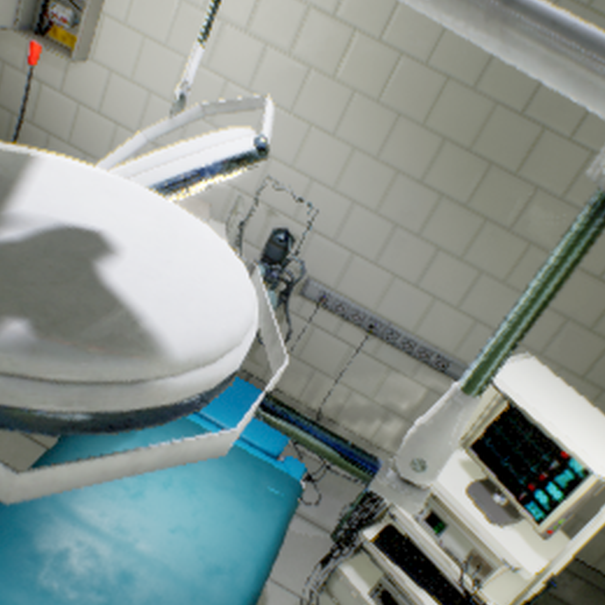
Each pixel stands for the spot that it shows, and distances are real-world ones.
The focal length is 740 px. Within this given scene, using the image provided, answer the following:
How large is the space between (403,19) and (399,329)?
1565mm

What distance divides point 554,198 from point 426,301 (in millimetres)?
815

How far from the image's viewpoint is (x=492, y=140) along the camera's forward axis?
3720 millimetres

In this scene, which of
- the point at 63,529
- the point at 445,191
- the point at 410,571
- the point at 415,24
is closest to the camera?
the point at 63,529

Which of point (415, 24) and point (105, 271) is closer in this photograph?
point (105, 271)

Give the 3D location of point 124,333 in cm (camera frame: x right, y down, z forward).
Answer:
(-19, 3, 77)

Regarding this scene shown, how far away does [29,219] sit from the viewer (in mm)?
909

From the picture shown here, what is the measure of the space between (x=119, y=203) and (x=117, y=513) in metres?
1.38

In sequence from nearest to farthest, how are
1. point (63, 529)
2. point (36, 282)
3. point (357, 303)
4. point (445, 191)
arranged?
point (36, 282), point (63, 529), point (445, 191), point (357, 303)

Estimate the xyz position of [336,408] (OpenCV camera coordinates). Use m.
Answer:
(0.19, 0.65, 4.48)

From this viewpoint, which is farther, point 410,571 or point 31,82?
point 31,82

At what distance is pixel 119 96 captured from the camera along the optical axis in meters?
4.11

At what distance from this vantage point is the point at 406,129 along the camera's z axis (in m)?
3.80

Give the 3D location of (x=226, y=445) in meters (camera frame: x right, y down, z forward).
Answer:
(-0.09, 0.17, 0.84)

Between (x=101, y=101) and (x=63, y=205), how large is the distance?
3405 millimetres

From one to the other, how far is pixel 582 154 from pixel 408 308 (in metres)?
1.14

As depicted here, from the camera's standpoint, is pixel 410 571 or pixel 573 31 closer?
pixel 573 31

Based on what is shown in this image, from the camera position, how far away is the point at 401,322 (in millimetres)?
4172

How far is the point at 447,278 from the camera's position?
4018mm

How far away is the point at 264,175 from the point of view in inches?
160

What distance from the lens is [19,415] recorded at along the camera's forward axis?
716 mm

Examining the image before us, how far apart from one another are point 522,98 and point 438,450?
3.08 meters

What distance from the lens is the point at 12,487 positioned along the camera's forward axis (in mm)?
644
